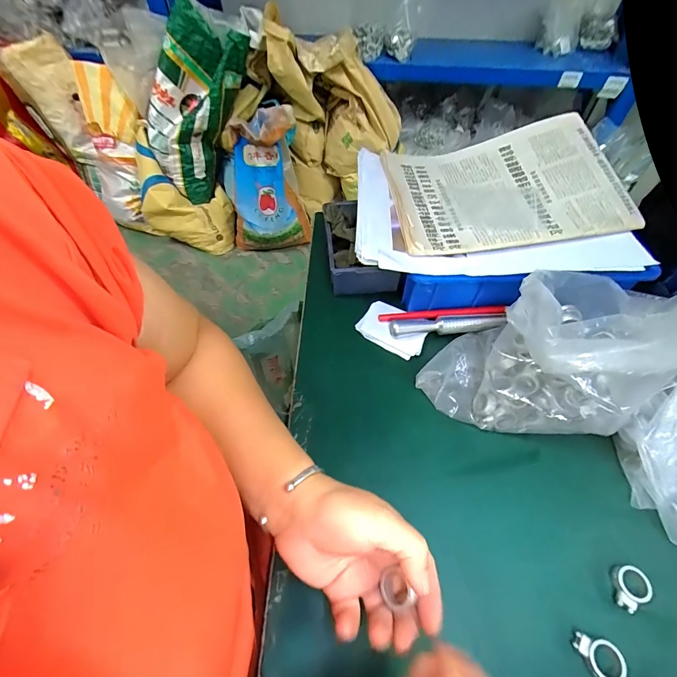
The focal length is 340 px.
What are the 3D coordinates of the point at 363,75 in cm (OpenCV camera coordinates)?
(8.0, -83.9, 109.6)

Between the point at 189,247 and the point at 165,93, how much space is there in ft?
2.514

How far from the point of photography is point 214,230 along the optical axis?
63.60 inches

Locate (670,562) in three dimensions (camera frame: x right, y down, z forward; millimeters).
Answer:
(291, 197, 302)

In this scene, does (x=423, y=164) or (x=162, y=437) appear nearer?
(x=162, y=437)

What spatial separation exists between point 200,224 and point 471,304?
1.531 metres

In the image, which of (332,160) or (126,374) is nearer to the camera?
(126,374)

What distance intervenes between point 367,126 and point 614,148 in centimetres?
103.3

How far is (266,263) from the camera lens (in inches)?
62.96

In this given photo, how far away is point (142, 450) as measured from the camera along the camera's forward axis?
16.8cm

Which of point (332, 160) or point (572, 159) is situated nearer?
point (572, 159)

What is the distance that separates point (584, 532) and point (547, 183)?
1.276 feet

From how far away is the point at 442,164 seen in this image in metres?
0.478

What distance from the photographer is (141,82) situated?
1736 millimetres

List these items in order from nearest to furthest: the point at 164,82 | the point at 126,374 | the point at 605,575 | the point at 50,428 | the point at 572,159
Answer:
1. the point at 50,428
2. the point at 126,374
3. the point at 605,575
4. the point at 572,159
5. the point at 164,82

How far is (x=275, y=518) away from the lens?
236 millimetres

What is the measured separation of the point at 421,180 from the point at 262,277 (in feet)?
3.865

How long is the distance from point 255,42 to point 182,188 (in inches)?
27.91

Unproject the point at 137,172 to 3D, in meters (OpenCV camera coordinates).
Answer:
(-0.995, -0.819, 1.703)

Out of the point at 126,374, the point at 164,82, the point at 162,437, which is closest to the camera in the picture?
the point at 126,374

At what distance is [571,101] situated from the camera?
1.490 metres

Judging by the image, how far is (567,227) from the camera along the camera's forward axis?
39.3cm

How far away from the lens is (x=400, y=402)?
39.3 cm
